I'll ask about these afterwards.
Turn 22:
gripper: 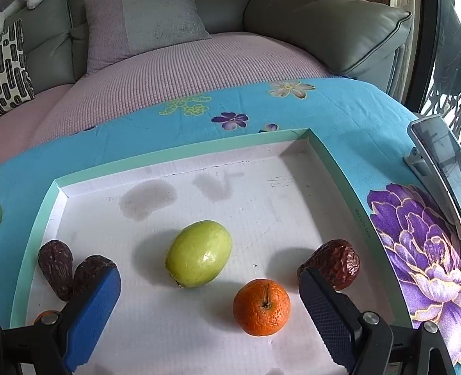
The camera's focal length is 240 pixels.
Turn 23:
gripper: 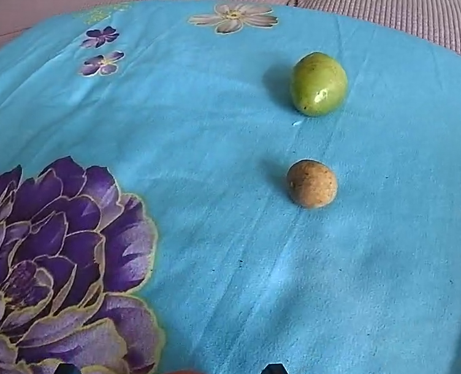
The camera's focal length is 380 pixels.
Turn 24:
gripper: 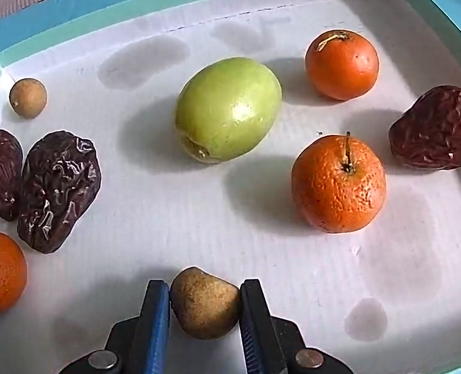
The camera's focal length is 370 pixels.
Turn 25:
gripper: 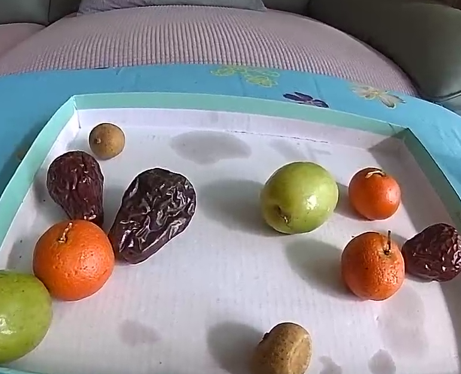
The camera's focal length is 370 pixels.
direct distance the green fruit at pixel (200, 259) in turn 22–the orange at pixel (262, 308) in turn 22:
48 mm
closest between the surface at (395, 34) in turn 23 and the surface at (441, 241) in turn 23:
the surface at (441, 241) in turn 23
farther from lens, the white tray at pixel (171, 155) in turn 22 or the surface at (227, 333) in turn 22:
the white tray at pixel (171, 155) in turn 22
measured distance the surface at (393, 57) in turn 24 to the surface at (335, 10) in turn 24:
57 mm
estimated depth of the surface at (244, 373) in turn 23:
128 mm
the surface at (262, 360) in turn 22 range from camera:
121 mm
